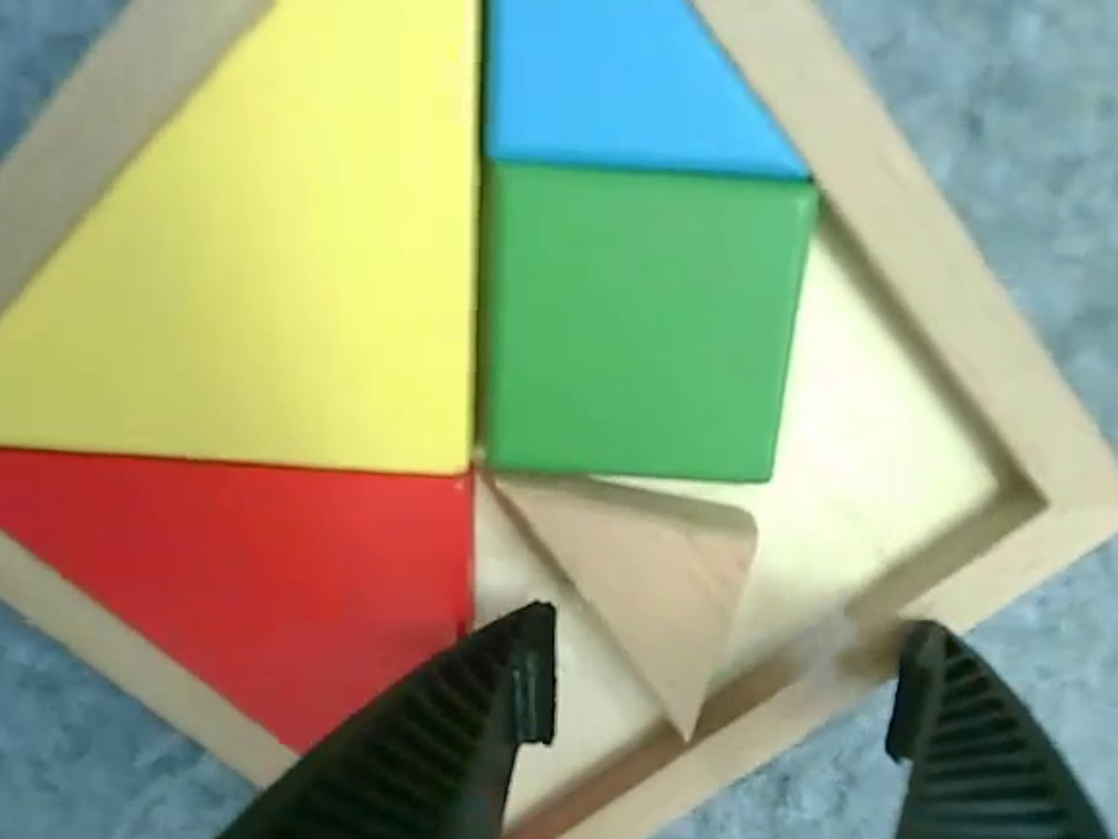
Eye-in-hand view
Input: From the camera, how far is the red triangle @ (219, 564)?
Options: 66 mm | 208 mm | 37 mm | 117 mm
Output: 117 mm
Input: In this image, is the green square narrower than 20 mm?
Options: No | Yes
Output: No
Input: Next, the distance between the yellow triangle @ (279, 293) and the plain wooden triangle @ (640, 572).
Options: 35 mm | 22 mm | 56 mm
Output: 56 mm
